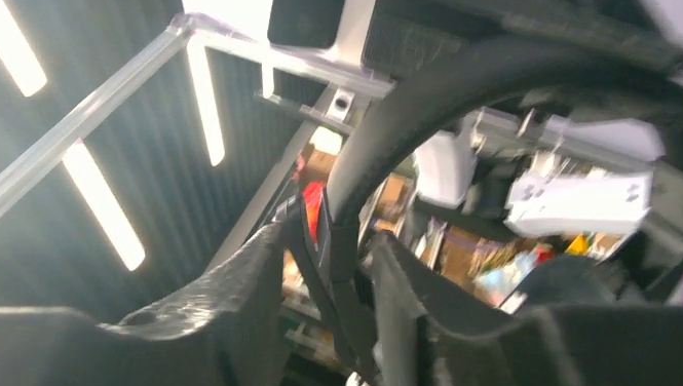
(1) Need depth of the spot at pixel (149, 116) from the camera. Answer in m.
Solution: 3.019 m.
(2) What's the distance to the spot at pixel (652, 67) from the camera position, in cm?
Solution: 12.7 cm.
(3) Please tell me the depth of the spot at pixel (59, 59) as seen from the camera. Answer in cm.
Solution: 226.1 cm.
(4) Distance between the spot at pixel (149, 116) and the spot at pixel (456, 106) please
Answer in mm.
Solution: 3225 mm.
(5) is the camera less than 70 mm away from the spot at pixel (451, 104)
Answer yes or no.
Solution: No.
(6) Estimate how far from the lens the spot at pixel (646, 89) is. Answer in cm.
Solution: 13.4 cm.
